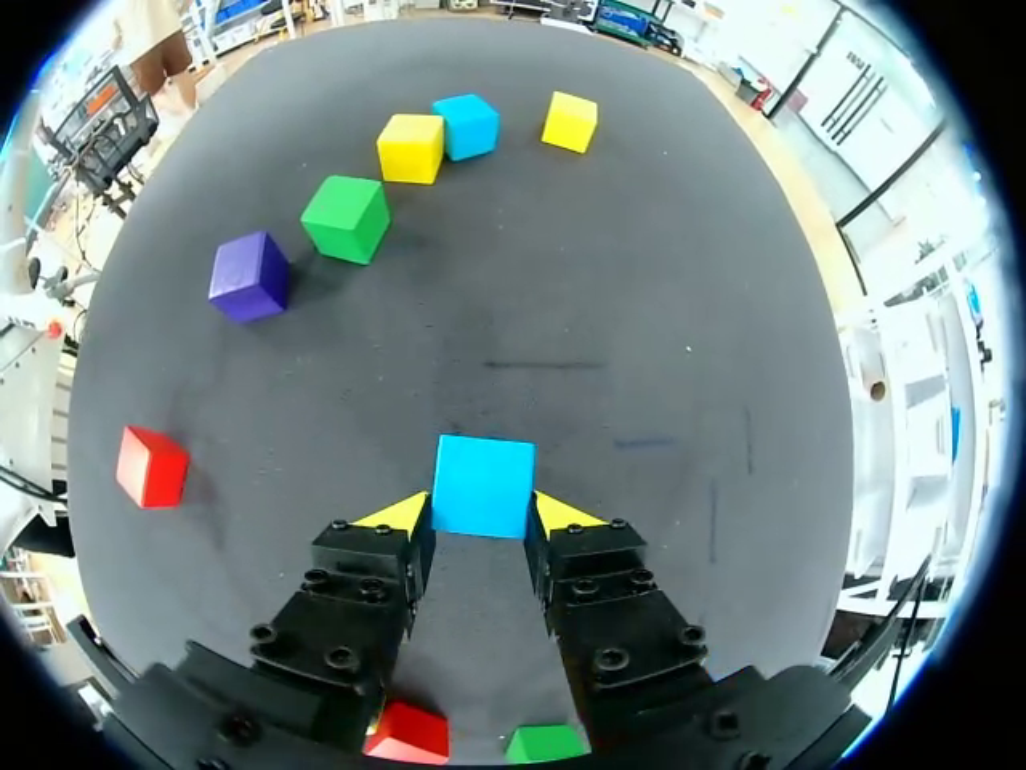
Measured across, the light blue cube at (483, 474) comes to 3.0 cm.
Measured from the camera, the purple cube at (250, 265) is 11.5 cm away.
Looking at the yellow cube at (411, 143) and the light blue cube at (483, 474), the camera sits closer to the light blue cube.
